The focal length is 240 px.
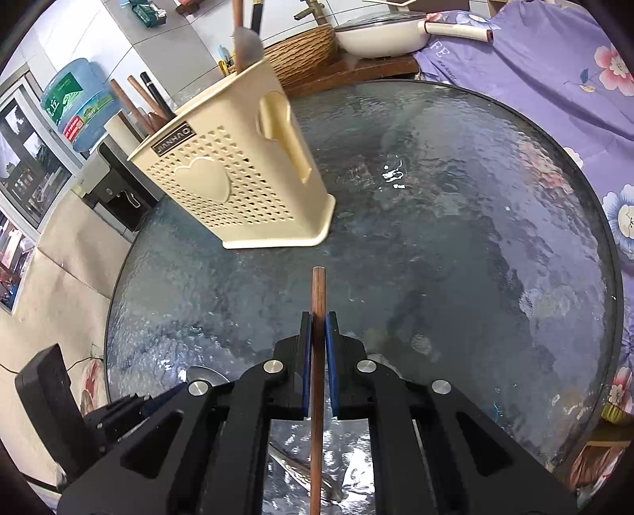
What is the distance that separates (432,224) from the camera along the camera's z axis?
0.19 m

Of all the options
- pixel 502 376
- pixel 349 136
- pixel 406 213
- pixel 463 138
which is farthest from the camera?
pixel 349 136

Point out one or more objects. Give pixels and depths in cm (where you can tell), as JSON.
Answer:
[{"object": "purple flowered cloth", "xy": [554, 71]}, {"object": "white pan", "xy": [379, 37]}, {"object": "cream perforated utensil holder", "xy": [237, 189], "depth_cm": 17.8}, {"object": "brown wooden chopstick", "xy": [318, 292], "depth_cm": 13.1}, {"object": "water dispenser", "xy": [75, 107]}]

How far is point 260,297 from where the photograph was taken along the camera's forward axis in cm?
21.9

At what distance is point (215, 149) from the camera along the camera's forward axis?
141mm

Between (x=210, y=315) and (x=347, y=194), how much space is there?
19.1cm

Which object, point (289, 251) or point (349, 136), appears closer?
point (289, 251)

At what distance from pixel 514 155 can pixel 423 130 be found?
0.403 ft

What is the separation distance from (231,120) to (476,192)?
0.21 meters

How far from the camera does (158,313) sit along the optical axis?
10.68 inches

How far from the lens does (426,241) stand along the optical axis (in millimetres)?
184

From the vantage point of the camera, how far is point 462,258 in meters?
0.16

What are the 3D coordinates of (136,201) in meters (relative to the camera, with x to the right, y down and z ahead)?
(-0.712, -0.214, 0.756)

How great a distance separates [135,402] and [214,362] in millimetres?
96

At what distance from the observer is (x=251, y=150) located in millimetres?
139

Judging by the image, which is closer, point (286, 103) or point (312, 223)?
point (286, 103)

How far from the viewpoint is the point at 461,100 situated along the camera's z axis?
0.900 ft

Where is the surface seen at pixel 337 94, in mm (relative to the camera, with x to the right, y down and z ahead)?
(43, -337, 432)
